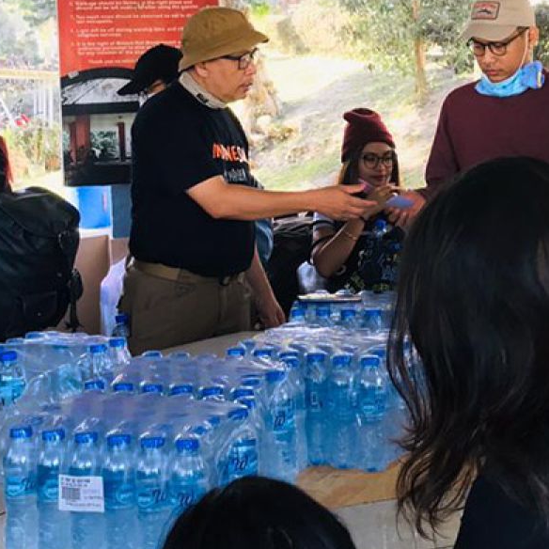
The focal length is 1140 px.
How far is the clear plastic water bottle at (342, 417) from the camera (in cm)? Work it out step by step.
Opposite edges: (339, 351), (341, 468)
Physical size ≈ 23.7 cm
Apparent size = √((341 − 339)² + (468 − 351)²) = 117 px
Depth = focal length × physical size / apparent size = 1140 × 23.7 / 117 = 230.9 cm
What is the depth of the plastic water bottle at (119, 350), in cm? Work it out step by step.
Opposite edges: (112, 336), (120, 369)
Physical size ≈ 7.7 cm
Apparent size = √((120 − 112)² + (369 − 336)²) = 34 px
Depth = focal length × physical size / apparent size = 1140 × 7.7 / 34 = 258.2 cm
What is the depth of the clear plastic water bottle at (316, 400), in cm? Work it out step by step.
Opposite edges: (316, 349), (312, 464)
Physical size ≈ 23.7 cm
Apparent size = √((316 − 312)² + (464 − 349)²) = 115 px
Depth = focal length × physical size / apparent size = 1140 × 23.7 / 115 = 234.9 cm
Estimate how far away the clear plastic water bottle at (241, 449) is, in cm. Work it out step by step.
Opposite edges: (238, 404), (238, 478)
Physical size ≈ 12.6 cm
Apparent size = 478 − 404 = 74 px
Depth = focal length × physical size / apparent size = 1140 × 12.6 / 74 = 194.1 cm
